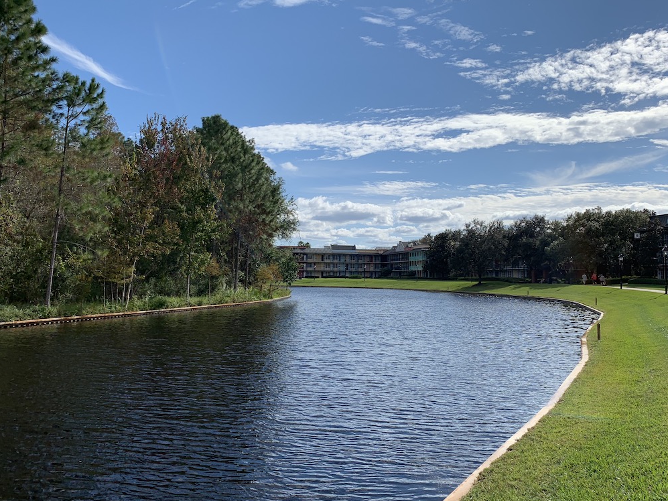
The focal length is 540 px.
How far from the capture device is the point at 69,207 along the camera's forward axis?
96.8ft

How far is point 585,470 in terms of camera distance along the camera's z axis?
271 inches

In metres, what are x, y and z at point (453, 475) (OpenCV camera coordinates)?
(1.90, 3.57, 8.46)

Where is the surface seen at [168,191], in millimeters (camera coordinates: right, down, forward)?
(-12043, -4268, 39993)

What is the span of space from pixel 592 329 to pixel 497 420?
1738 centimetres

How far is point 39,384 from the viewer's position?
14380mm

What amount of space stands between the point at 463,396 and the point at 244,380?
6265 millimetres

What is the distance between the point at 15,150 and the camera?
25.4 meters

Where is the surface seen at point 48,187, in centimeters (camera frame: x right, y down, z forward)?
(-1601, -351, 3109)

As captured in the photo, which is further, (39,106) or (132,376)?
(39,106)

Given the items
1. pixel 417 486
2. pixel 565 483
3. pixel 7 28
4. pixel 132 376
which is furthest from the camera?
pixel 7 28

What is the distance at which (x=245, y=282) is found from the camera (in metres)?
57.0

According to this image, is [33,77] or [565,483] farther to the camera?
[33,77]

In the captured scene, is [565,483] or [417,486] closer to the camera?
[565,483]

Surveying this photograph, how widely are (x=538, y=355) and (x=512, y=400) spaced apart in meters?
7.72

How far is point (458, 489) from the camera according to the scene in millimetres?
7136

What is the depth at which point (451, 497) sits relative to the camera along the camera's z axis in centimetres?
685

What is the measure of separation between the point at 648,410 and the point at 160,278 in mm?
38350

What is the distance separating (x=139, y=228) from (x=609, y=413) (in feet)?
108

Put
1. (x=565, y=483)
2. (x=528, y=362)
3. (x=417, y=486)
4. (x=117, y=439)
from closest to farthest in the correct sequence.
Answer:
(x=565, y=483) → (x=417, y=486) → (x=117, y=439) → (x=528, y=362)

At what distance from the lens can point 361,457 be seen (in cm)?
938

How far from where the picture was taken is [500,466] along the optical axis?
7.69 metres

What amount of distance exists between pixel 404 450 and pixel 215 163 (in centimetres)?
4129
